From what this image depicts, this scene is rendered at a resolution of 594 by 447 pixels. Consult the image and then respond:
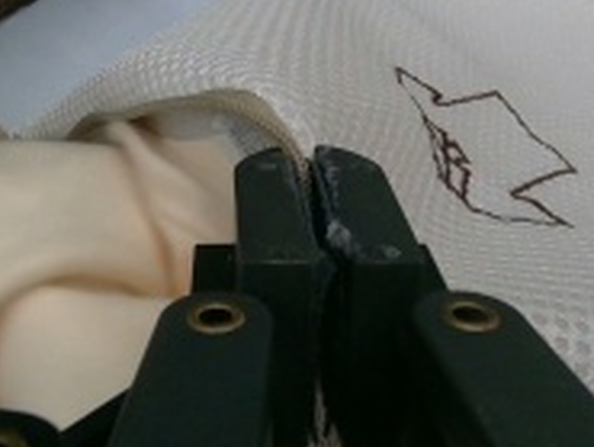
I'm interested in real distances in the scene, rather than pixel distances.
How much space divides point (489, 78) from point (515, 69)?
15 mm

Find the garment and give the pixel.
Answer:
(17, 249)

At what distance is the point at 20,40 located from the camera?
12.80 inches

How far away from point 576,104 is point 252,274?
0.263 metres

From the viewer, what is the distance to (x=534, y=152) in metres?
0.286

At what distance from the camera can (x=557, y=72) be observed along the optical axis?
0.313 metres

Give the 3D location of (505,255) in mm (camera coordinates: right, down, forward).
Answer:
(71, 11, 245)

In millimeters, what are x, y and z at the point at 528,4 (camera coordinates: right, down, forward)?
(111, -105, 335)

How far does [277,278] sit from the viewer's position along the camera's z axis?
0.079 metres

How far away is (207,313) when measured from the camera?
0.074m

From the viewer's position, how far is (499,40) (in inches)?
12.67

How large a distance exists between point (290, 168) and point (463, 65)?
22.5 centimetres

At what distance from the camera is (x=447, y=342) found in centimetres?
7.0

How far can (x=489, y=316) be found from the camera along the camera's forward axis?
2.93 inches

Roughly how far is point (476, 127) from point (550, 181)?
36mm
